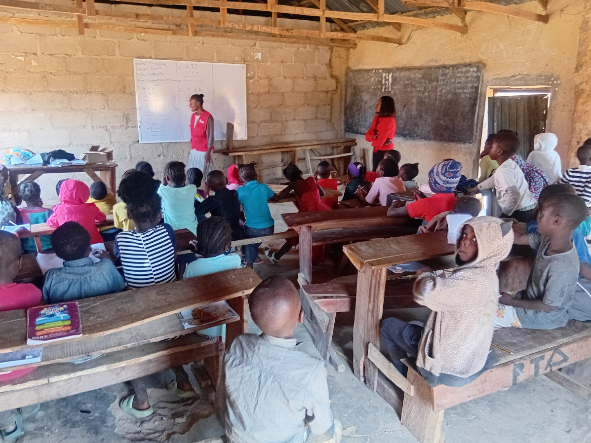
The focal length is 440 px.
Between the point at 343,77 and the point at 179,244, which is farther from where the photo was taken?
the point at 343,77

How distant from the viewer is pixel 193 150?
6149 mm

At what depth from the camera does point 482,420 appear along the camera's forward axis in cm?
221

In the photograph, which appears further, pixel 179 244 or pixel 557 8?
pixel 557 8

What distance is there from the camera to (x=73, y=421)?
7.02 feet

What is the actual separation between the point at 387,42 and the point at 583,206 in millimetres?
5854

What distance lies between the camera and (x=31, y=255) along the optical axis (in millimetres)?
2761

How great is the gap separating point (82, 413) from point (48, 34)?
18.3ft

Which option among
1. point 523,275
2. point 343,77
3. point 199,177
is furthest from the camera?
point 343,77

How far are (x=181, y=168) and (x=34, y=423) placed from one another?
6.78 ft

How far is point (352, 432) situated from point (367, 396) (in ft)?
0.98

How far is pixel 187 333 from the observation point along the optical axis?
2.02 meters

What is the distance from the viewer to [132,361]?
1.88 meters

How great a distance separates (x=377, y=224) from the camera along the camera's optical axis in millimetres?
3451

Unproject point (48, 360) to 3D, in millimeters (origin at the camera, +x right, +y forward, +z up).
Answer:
(-896, 1584, -503)

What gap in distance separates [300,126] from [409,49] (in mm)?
2337

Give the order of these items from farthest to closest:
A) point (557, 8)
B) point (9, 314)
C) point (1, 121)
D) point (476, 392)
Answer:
point (1, 121) → point (557, 8) → point (476, 392) → point (9, 314)

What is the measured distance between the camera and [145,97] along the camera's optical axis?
6703 mm

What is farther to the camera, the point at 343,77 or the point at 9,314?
the point at 343,77

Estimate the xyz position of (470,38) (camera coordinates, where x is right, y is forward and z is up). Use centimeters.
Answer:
(238, 597, 249)

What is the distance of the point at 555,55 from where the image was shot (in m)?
4.95

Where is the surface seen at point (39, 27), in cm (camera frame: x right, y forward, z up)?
(-342, 585, 260)

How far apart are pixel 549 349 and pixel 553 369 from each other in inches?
4.7
